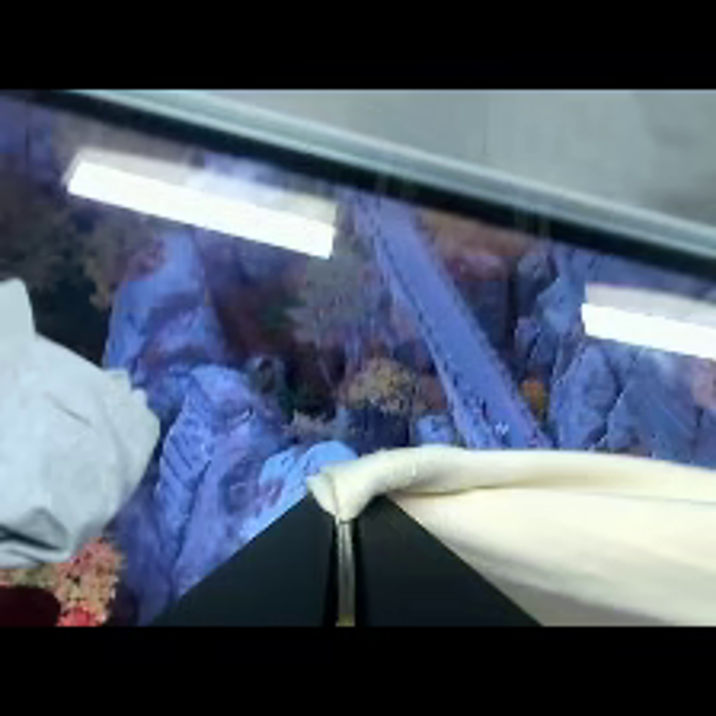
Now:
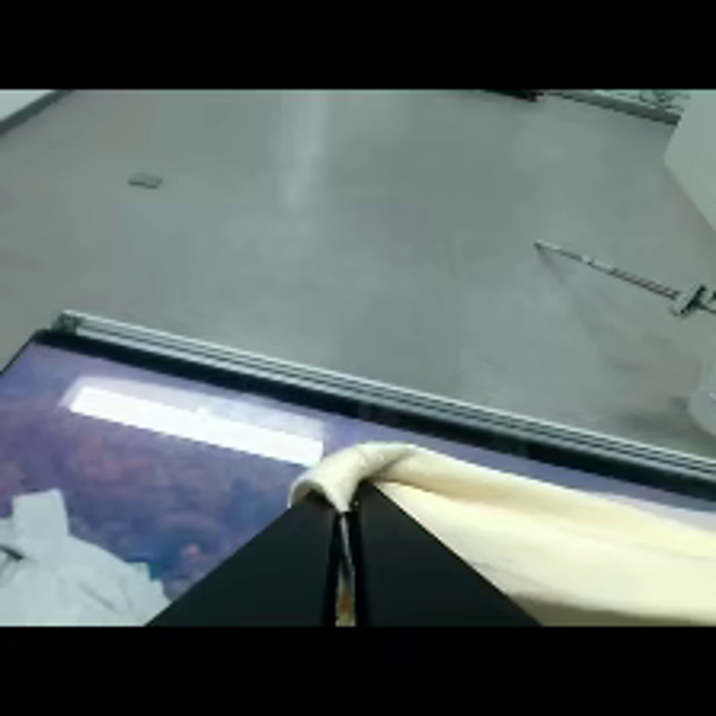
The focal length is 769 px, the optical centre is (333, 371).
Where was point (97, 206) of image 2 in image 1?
out of view
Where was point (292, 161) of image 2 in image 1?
out of view
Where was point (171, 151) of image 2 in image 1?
out of view
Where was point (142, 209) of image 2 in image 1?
out of view
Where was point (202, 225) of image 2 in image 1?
out of view
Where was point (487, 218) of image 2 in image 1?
out of view
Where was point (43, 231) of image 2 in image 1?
out of view
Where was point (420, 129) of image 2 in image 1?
out of view
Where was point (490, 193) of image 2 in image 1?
out of view
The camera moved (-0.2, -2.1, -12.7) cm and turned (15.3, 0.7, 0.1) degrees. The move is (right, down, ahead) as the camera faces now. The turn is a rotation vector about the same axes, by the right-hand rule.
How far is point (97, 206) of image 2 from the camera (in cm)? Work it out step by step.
Match in image 1: out of view, so can't triangulate
Depth ~ 138.1 cm
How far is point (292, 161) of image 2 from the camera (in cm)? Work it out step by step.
Match in image 1: out of view, so can't triangulate
Depth ~ 171.7 cm
